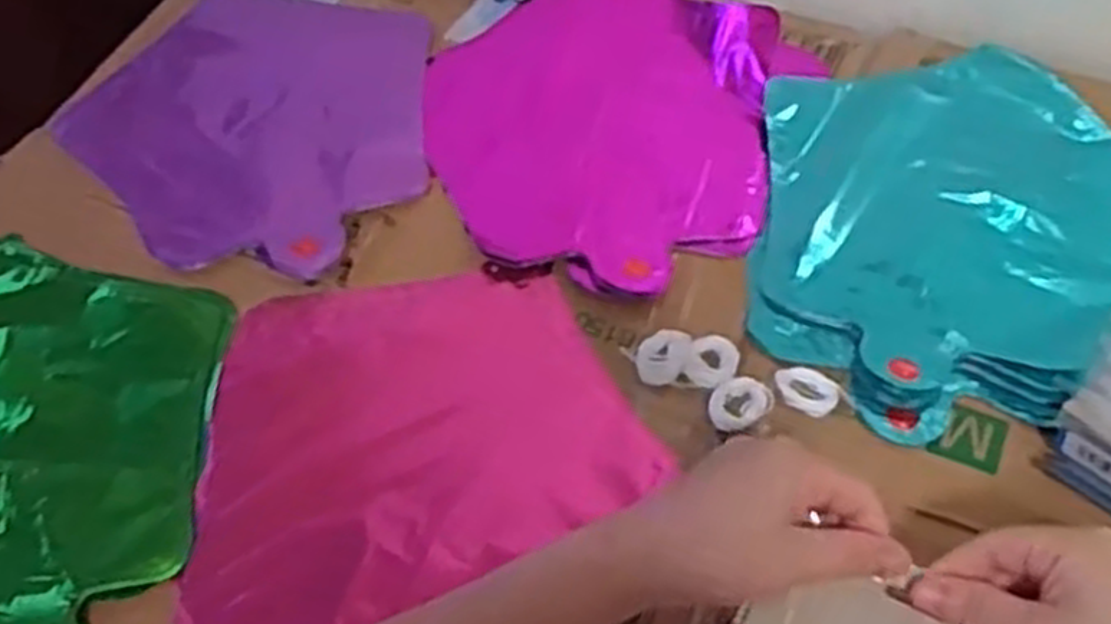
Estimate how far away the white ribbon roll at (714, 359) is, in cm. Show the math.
Edges: (684, 362), (740, 362)
Physical span ≈ 2.8 cm
Span in the image = 740 - 684 = 56 px
Focal length ≈ 1090 px
Distance from the camera = focal length * physical span / span in the image = 1090 * 2.8 / 56 = 54.5 cm
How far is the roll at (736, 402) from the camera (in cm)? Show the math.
Edges: (706, 404), (774, 404)
Physical span ≈ 3.3 cm
Span in the image = 774 - 706 = 68 px
Distance from the camera = focal length * physical span / span in the image = 1090 * 3.3 / 68 = 52.9 cm
